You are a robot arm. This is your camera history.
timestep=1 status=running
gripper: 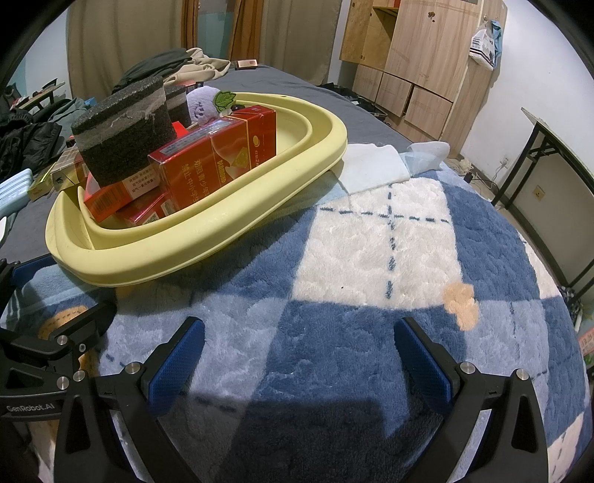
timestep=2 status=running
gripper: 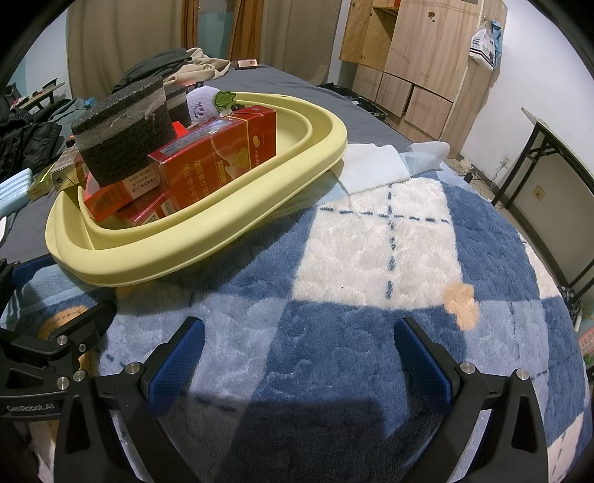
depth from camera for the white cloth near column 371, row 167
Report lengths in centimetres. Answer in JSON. {"estimate_cm": 20.6}
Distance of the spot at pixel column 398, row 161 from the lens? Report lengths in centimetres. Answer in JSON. {"estimate_cm": 21.0}
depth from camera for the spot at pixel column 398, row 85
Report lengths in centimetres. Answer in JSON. {"estimate_cm": 127.7}
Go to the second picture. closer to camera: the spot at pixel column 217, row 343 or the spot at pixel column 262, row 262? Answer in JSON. {"estimate": "spot at pixel column 217, row 343"}
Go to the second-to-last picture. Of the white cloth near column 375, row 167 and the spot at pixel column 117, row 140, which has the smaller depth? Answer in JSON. {"estimate": "spot at pixel column 117, row 140"}
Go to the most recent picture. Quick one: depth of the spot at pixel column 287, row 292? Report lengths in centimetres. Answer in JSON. {"estimate_cm": 13.8}
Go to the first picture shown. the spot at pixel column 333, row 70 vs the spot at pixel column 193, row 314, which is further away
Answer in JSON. {"estimate": "spot at pixel column 333, row 70"}
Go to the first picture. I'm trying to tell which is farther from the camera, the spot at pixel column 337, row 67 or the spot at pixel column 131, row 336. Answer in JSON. {"estimate": "spot at pixel column 337, row 67"}
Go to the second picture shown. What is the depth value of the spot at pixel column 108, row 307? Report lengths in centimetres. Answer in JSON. {"estimate_cm": 11.3}
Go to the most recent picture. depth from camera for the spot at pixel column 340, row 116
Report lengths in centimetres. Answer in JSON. {"estimate_cm": 31.0}
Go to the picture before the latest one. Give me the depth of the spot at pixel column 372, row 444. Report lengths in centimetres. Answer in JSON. {"estimate_cm": 8.8}
